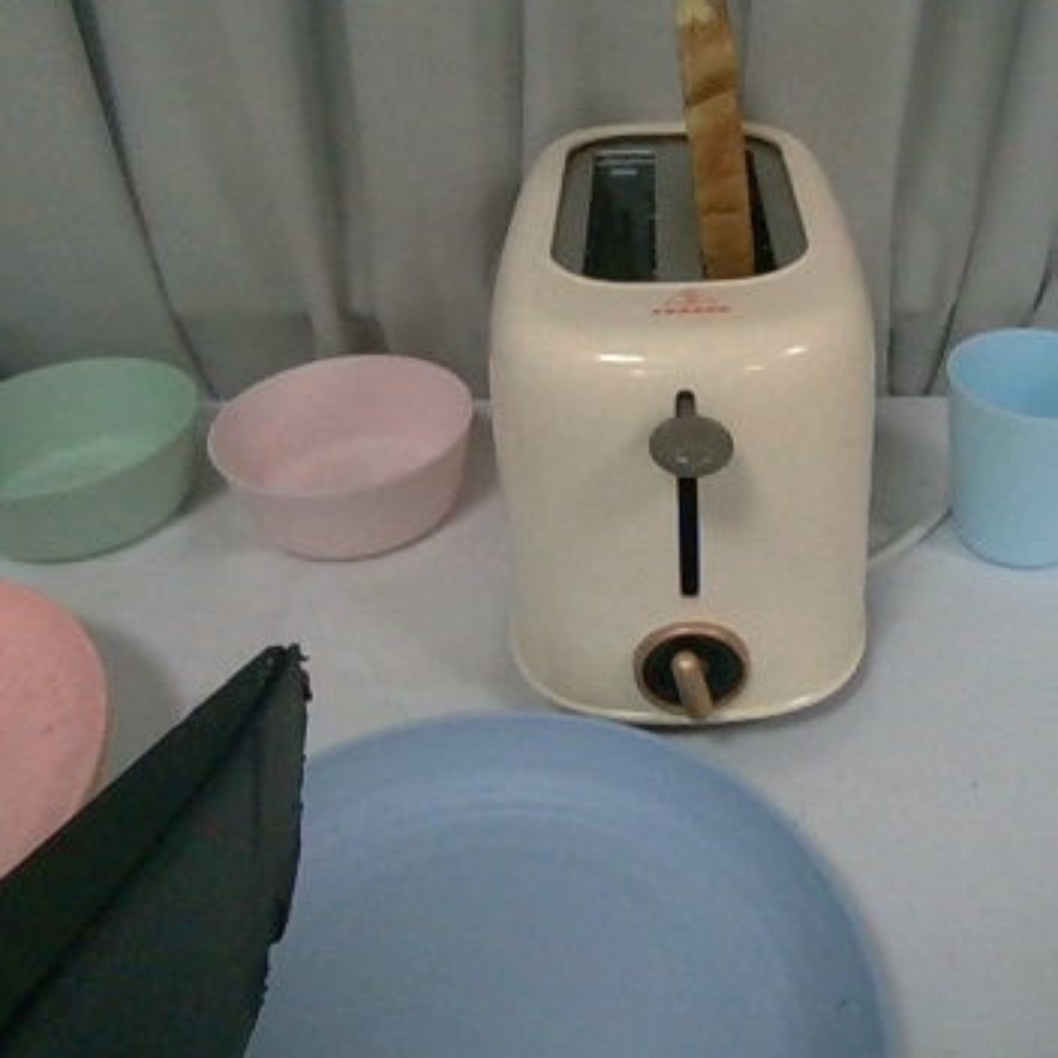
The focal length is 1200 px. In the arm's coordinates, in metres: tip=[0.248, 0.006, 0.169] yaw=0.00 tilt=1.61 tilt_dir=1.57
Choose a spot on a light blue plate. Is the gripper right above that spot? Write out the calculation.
Light blue plate: pixel (545, 903)
Spot straight below the gripper: below the image
Offset right in the image ≈ -0.049 m
Offset up in the image ≈ 0.177 m
Image right, in the arm's axes = (cos(yaw), sin(yaw)) = (cos(0.00), sin(0.00)) = (1.000, 0.000)
Image up, in the arm's axes = (-sin(yaw), cos(yaw)) = (0.000, 1.000)
Move = offset right × image right + offset up × image up = -0.049 × (1.000, 0.000) + 0.177 × (0.000, 1.000) = (-0.049, 0.177) m
Goal = tip + move = (0.248, 0.006) + (-0.049, 0.177) = (0.199, 0.183) m
Length of the move = √((-0.049)² + 0.177²) = 0.184 m
Lined up (within 0.02 m)? 0.184 ≥ 0.02, so no
